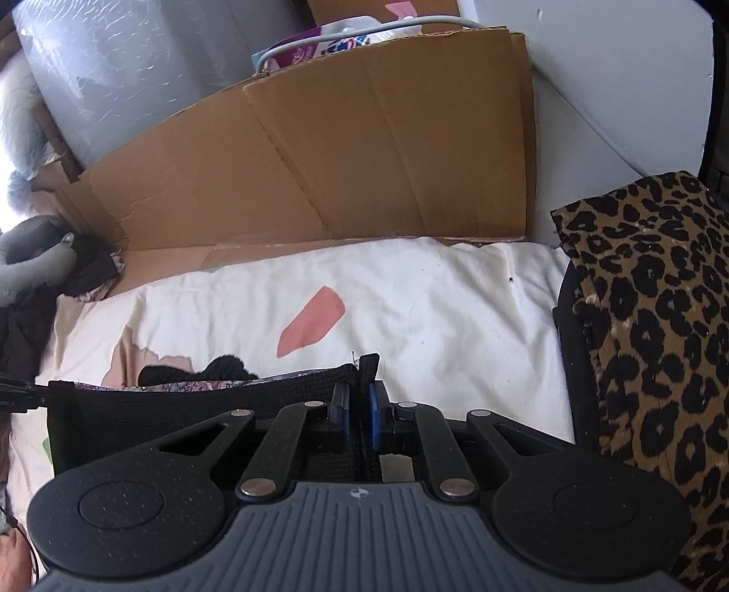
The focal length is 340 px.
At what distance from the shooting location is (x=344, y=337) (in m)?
0.294

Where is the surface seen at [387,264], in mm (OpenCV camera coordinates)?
(24, -41, 323)

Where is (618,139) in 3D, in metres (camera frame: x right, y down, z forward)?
(0.225, -0.147, 0.204)

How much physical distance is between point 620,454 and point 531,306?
14.6 centimetres

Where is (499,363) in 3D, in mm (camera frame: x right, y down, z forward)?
(100, 41, 231)

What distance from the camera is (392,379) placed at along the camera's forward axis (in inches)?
10.05

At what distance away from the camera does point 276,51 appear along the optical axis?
24.6 cm

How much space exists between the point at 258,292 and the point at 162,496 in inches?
13.37

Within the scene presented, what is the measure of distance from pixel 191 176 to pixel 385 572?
48.8 cm

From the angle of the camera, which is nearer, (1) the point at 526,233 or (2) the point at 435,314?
(2) the point at 435,314

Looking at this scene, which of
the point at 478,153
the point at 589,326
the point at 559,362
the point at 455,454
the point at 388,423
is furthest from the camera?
the point at 478,153

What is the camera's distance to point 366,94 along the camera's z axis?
22.9 cm

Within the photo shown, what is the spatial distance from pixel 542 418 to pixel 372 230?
0.270 metres

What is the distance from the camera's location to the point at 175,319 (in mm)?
385

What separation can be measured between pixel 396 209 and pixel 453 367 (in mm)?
180

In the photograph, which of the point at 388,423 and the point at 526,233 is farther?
the point at 526,233

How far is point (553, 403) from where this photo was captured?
0.644 ft

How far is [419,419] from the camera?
0.290 feet

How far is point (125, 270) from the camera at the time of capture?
587mm

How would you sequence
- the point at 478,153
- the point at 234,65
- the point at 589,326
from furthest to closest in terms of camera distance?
the point at 234,65 → the point at 478,153 → the point at 589,326

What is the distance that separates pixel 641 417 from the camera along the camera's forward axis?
119mm

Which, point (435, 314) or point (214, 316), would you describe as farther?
point (214, 316)

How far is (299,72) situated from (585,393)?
12.35 inches
